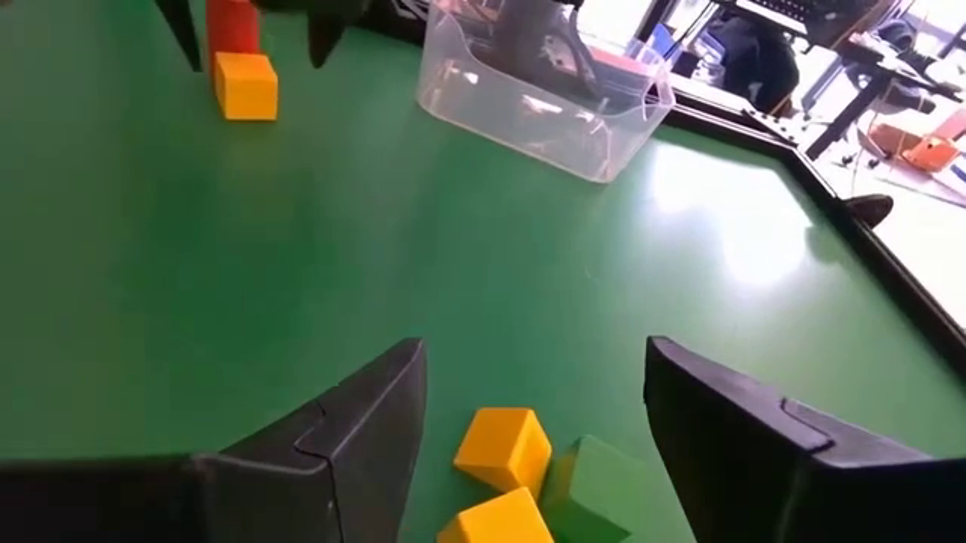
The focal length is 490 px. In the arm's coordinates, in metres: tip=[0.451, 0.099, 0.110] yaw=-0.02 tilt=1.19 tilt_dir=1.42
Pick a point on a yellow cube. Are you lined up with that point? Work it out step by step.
Yellow cube: at (504, 521)
Spot straight below the gripper: (423, 530)
Error right in the picture ~ 0.021 m
Error up in the picture ~ -0.005 m
Picture right, in the arm's axes = (cos(yaw), sin(yaw)) = (cos(-0.02), sin(-0.02)) = (1.000, -0.020)
Picture up, in the arm's axes = (-sin(yaw), cos(yaw)) = (0.020, 1.000)
Move = error right * picture right + error up * picture up = 0.021 * (1.000, -0.020) + (-0.005) * (0.020, 1.000) = (0.021, -0.005) m
New position = tip + move = (0.451, 0.099) + (0.021, -0.005) = (0.472, 0.094) m
Length of the move = sqrt(0.021**2 + (-0.005)**2) = 0.022 m
Lined up (within 0.02 m)? 0.022 >= 0.02, so no
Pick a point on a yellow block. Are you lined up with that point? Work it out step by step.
Yellow block: at (504, 451)
Spot straight below the gripper: (423, 530)
Error right in the picture ~ 0.026 m
Error up in the picture ~ 0.026 m
Picture right, in the arm's axes = (cos(yaw), sin(yaw)) = (cos(-0.02), sin(-0.02)) = (1.000, -0.020)
Picture up, in the arm's axes = (-sin(yaw), cos(yaw)) = (0.020, 1.000)
Move = error right * picture right + error up * picture up = 0.026 * (1.000, -0.020) + 0.026 * (0.020, 1.000) = (0.027, 0.025) m
New position = tip + move = (0.451, 0.099) + (0.027, 0.025) = (0.478, 0.124) m
Length of the move = sqrt(0.027**2 + 0.025**2) = 0.037 m
Lined up (within 0.02 m)? 0.037 >= 0.02, so no
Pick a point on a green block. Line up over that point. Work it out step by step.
Green block: at (595, 498)
Spot straight below the gripper: (423, 530)
Error right in the picture ~ 0.058 m
Error up in the picture ~ 0.007 m
Picture right, in the arm's axes = (cos(yaw), sin(yaw)) = (cos(-0.02), sin(-0.02)) = (1.000, -0.020)
Picture up, in the arm's axes = (-sin(yaw), cos(yaw)) = (0.020, 1.000)
Move = error right * picture right + error up * picture up = 0.058 * (1.000, -0.020) + 0.007 * (0.020, 1.000) = (0.058, 0.006) m
New position = tip + move = (0.451, 0.099) + (0.058, 0.006) = (0.509, 0.105) m
Length of the move = sqrt(0.058**2 + 0.006**2) = 0.058 m
Lined up before the move (within 0.02 m)? 0.058 >= 0.02, so no
